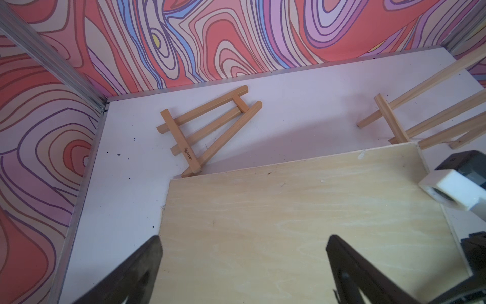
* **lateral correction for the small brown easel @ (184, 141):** left
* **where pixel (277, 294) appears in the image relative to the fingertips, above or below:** below
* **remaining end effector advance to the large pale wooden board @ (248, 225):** 140 millimeters
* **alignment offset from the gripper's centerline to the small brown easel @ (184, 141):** 142 millimeters left; 82 millimeters down
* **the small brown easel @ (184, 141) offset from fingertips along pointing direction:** 313 millimeters
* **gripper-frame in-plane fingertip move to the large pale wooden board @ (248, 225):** 9 millimeters right; 149 millimeters down
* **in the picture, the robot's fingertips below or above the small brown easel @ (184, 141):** below
